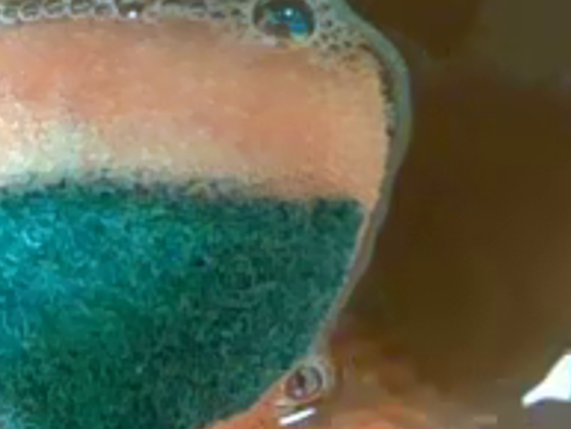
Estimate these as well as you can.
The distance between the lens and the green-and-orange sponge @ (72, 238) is seventy-nine millimetres.
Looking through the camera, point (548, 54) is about eighty-six millimetres away.
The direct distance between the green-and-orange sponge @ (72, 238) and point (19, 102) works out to thirteen millimetres.
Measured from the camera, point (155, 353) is eighty-three millimetres away.
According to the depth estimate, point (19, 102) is seventy-nine millimetres from the camera.
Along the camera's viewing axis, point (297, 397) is ninety-eight millimetres out.
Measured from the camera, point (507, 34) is eighty-five millimetres away.
